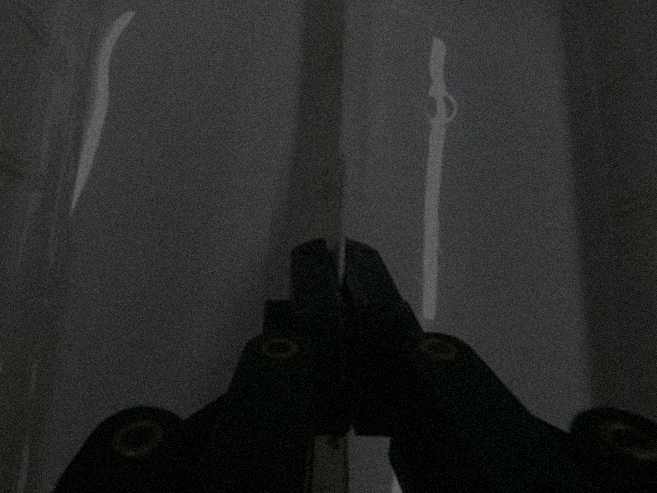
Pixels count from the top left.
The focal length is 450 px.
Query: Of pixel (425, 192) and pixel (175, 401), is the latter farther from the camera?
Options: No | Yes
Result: No
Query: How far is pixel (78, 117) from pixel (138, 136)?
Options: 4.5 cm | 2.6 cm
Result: 2.6 cm
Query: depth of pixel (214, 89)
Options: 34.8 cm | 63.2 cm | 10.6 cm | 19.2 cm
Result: 19.2 cm
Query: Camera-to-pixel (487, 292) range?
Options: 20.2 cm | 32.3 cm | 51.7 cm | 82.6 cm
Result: 20.2 cm
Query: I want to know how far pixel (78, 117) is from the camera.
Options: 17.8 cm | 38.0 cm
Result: 17.8 cm
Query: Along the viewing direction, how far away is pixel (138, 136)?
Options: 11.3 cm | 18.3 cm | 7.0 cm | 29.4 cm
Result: 18.3 cm
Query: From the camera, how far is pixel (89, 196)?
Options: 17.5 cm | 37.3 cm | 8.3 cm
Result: 17.5 cm
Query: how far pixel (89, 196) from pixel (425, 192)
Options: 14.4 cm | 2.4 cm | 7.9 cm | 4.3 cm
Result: 14.4 cm
